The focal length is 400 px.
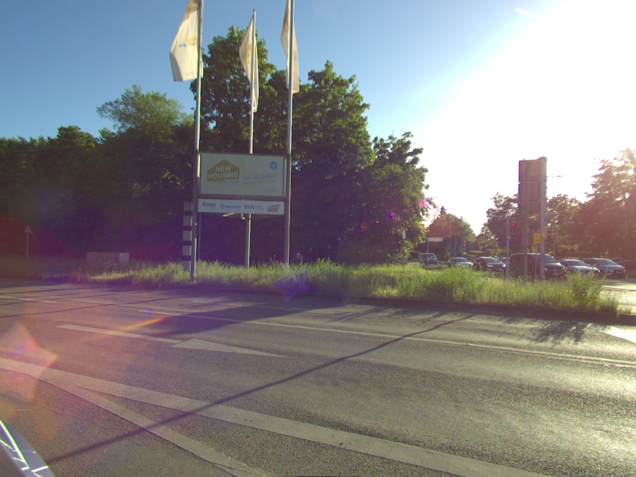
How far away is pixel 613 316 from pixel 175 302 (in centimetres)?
993

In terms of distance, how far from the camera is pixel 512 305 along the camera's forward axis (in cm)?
886

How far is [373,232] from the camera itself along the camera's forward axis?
31.7m

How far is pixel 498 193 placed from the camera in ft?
236

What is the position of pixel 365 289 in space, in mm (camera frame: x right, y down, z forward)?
(1358, 1401, 11202)

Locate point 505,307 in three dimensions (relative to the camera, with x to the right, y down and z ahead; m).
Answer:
(4.19, 1.50, 8.82)

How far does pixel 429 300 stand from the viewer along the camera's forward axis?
9.74 meters

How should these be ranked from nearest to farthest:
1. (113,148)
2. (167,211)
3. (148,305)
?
(148,305) < (167,211) < (113,148)

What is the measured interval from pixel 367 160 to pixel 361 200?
10.7 ft

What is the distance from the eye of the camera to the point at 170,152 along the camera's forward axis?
38647 mm

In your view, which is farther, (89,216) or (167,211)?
(89,216)

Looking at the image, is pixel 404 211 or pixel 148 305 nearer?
pixel 148 305

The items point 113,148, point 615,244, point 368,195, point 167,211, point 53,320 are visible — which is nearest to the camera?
point 53,320

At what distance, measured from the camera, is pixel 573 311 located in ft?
27.3

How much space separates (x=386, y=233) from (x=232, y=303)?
23213 millimetres

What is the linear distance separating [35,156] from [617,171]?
91.9 m

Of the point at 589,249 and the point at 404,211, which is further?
the point at 589,249

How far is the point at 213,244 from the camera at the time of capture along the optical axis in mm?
34781

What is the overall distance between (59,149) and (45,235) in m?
17.3

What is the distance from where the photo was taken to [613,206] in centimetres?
6808

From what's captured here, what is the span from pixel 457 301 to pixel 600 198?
7920 centimetres

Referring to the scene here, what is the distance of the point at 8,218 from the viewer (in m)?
44.8

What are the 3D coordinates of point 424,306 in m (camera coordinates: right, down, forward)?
(2.58, 1.59, 9.59)
